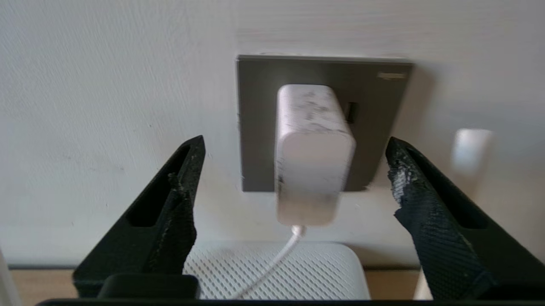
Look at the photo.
| the wall socket at column 379, row 127 depth | 6 inches |
| 3D dist point column 136, row 35 to point column 85, row 166 | 4 inches |
| point column 49, row 84 depth (from camera) | 6 inches |
